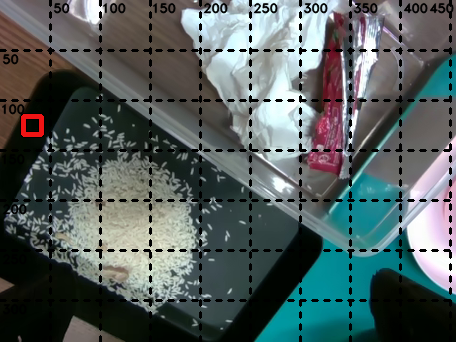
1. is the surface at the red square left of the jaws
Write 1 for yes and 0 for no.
1
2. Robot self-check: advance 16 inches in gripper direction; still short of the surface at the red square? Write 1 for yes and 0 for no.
0
